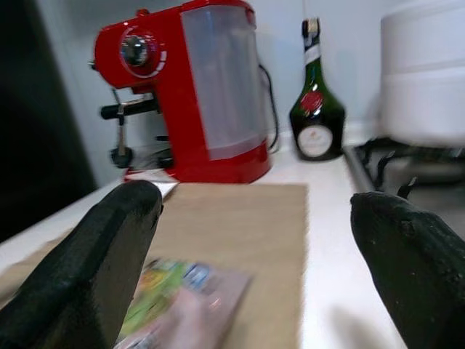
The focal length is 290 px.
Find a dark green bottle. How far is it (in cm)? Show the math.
Position in the image: (317, 115)
Opposite edges: (317, 18), (317, 160)
Size in pixels = 160 − 18 = 142 px
True size ≈ 22.4 cm
Depth = focal length × true size ÷ size in pixels = 290 × 22.4 ÷ 142 = 45.7 cm
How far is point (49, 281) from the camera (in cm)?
5.5
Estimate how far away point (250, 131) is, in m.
0.469
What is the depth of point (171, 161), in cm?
49.3
